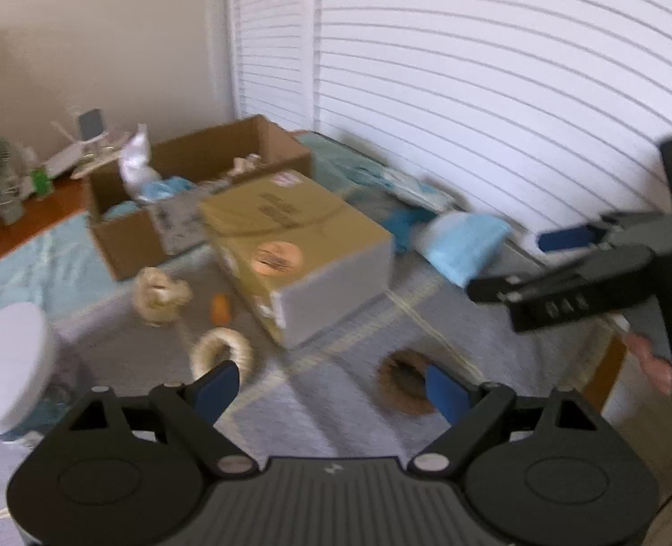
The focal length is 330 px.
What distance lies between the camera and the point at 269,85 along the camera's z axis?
2.300 ft

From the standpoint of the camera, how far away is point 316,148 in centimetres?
46.7

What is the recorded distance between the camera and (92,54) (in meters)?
0.551

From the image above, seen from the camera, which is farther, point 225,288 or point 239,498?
point 225,288

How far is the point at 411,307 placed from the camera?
0.832 ft

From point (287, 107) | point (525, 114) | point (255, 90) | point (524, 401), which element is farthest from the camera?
point (255, 90)

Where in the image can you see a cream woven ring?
(220, 349)

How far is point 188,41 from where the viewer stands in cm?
70.7

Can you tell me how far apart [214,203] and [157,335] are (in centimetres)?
11.4

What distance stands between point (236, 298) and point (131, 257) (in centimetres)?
11.2

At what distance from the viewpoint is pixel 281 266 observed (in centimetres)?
19.8

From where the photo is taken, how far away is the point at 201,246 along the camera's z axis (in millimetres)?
303

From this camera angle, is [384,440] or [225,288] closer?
[384,440]

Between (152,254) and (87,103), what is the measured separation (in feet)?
2.481

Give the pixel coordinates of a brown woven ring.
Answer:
(404, 382)

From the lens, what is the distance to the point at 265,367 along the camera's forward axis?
0.213m

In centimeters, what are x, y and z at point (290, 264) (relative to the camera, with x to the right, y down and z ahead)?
(-2.7, -0.5, 20.0)

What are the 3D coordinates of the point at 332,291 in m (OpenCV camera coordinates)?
(-0.002, 0.012, 0.215)

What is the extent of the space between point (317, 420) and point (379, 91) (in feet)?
1.336
